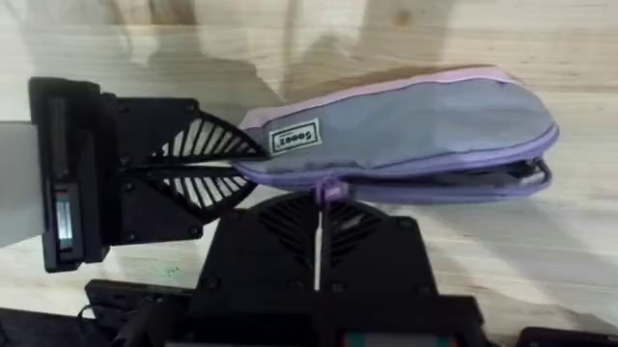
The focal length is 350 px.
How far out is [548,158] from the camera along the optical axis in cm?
29.4

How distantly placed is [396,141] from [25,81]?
332 millimetres

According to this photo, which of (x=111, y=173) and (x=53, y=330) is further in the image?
(x=53, y=330)

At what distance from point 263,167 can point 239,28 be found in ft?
0.392

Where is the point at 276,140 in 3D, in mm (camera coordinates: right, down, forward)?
(-26, -20, 254)

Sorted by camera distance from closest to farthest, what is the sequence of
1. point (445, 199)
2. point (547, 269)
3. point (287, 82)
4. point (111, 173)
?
1. point (111, 173)
2. point (445, 199)
3. point (287, 82)
4. point (547, 269)

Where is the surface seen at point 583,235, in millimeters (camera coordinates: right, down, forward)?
(248, 62, 323)

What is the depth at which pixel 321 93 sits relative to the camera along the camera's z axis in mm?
292

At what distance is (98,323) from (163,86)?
343mm

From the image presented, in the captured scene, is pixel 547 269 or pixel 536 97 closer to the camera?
pixel 536 97

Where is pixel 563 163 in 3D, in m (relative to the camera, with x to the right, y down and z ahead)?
(0.208, -0.004, 0.294)

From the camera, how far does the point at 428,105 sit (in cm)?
23.9

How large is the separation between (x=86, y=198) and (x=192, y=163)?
0.203 feet

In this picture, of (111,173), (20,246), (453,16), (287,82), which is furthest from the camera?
(20,246)

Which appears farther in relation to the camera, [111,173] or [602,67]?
[602,67]

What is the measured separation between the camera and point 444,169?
0.692 ft

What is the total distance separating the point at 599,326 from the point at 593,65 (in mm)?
285

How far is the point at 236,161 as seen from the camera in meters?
0.234

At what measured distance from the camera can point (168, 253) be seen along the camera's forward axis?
398 millimetres

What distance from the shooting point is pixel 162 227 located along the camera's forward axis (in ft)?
0.676

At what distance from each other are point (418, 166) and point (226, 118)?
17.8 cm

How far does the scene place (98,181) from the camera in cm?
18.3

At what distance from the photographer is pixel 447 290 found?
0.372m
